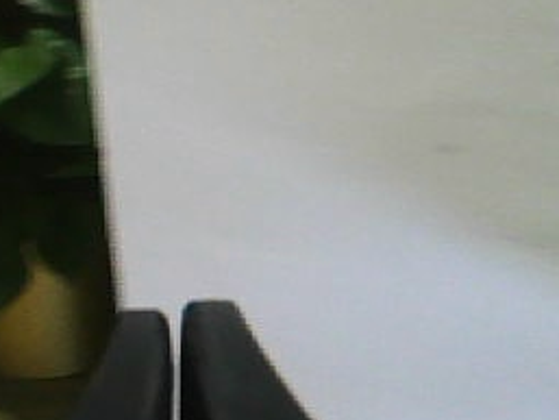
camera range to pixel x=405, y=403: 1.03 m
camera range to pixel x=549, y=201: 0.91 m
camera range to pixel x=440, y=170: 0.94 m
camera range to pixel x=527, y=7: 0.96 m
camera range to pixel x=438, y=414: 1.02 m
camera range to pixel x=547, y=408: 0.98 m
